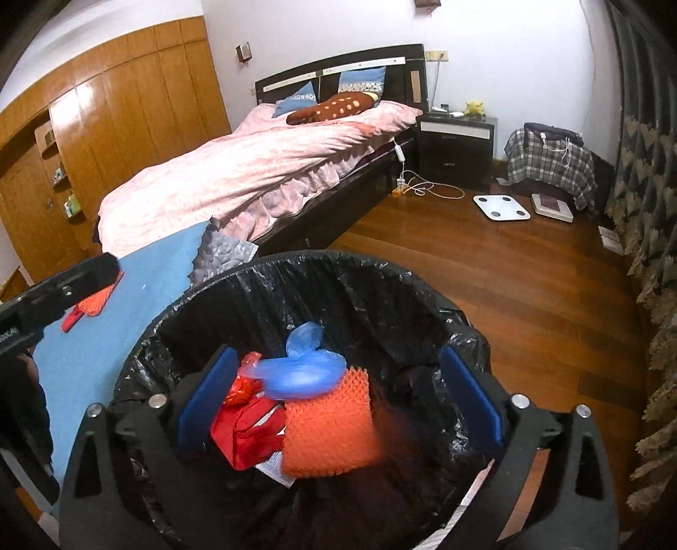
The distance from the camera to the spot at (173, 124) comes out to 234 centimeters.
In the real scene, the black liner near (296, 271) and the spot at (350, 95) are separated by 167 centimeters, point to point.
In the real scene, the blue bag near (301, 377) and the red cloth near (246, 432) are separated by 10 centimeters, point to point.
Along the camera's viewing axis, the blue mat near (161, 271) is 38 centimeters out.
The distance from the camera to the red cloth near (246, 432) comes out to 25 centimeters.
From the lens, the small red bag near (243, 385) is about 29 centimeters away.
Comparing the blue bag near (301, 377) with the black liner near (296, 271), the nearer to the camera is the blue bag.
